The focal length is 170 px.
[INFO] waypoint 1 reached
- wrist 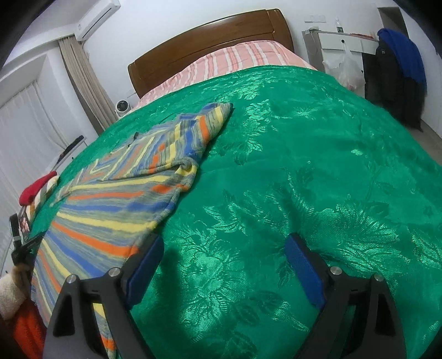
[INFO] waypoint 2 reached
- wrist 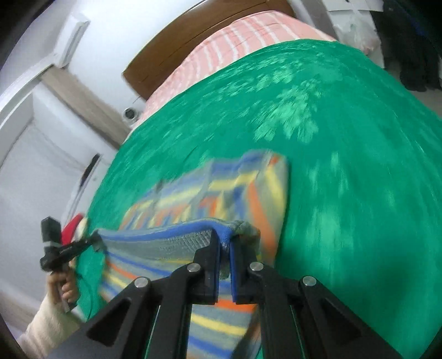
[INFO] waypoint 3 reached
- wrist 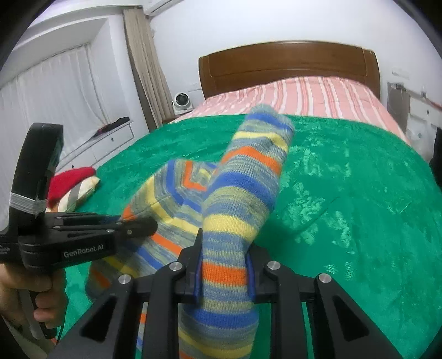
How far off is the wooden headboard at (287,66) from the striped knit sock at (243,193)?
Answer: 1.568 m
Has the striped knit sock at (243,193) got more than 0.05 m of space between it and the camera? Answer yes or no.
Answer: Yes
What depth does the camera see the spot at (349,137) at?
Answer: 0.454 m
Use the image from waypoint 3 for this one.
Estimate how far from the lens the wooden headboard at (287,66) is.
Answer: 1.113 m
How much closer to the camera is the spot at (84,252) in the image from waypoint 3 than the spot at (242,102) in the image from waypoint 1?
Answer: 0.185 m
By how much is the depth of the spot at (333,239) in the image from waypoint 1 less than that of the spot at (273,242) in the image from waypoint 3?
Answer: 0.148 m
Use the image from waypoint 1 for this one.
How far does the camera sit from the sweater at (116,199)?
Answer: 0.193 m
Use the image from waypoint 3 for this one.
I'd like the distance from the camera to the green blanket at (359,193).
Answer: 0.262 m
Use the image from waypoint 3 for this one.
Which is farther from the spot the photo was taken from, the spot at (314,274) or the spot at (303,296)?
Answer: The spot at (314,274)
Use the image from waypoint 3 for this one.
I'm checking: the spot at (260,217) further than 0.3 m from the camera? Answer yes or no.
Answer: No
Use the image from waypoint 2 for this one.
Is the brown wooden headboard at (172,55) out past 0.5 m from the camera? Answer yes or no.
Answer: Yes
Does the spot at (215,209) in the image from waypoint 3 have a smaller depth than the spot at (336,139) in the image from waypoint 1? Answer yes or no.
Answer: Yes
